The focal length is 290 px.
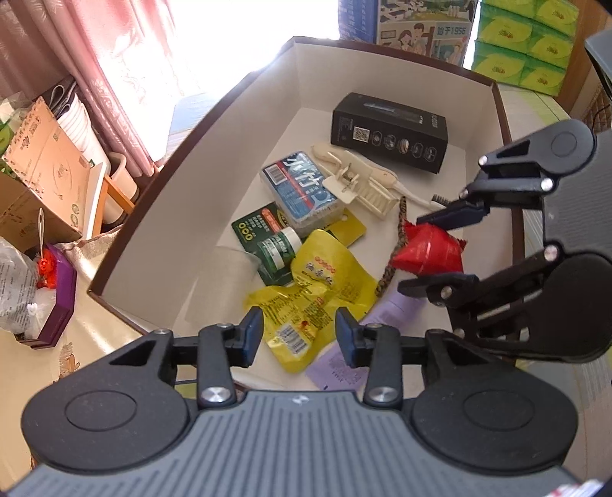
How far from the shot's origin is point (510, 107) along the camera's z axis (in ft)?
1.193

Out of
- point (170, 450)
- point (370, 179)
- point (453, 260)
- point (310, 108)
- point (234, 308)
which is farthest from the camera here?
point (310, 108)

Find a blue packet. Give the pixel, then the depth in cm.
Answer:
[300, 189], 25.8 cm

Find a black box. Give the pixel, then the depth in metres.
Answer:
(390, 132), 0.259 metres

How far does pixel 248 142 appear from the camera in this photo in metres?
0.268

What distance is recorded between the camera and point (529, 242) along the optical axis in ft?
0.819

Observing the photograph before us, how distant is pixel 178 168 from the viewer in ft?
0.622

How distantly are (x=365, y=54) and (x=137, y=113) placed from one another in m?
1.130

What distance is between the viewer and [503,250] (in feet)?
0.515

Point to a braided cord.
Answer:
[396,249]

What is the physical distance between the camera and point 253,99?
247mm

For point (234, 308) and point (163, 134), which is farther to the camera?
point (163, 134)

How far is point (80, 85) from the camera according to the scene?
0.725 m

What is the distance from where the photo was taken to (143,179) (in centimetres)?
124.4

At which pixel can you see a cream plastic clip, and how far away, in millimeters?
[363,184], 253 millimeters

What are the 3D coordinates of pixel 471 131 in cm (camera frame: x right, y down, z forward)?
(20.6, -13.6, 28.1)

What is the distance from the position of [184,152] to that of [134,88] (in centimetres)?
109.9

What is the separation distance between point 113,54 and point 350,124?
110.2 centimetres

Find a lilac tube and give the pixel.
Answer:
(377, 317)

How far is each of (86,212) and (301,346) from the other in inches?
34.25

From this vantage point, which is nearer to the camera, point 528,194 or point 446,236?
point 528,194

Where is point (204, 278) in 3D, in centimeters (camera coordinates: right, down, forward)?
(-9.0, 3.3, 25.6)

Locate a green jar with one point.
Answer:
(277, 249)
